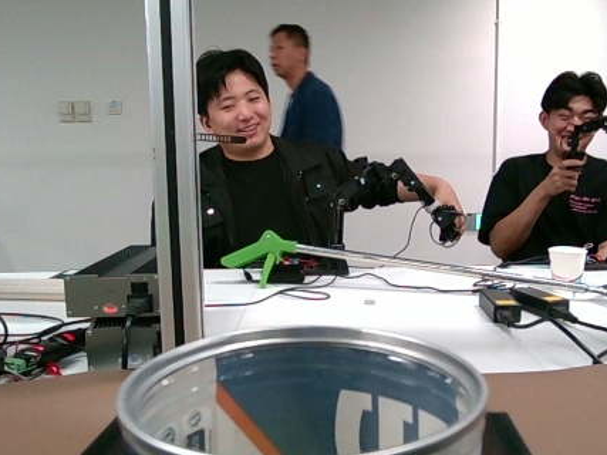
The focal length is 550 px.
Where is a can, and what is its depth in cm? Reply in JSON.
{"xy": [286, 447], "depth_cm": 14.6}
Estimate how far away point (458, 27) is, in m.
3.43
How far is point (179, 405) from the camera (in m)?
0.13
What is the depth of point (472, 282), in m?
1.16
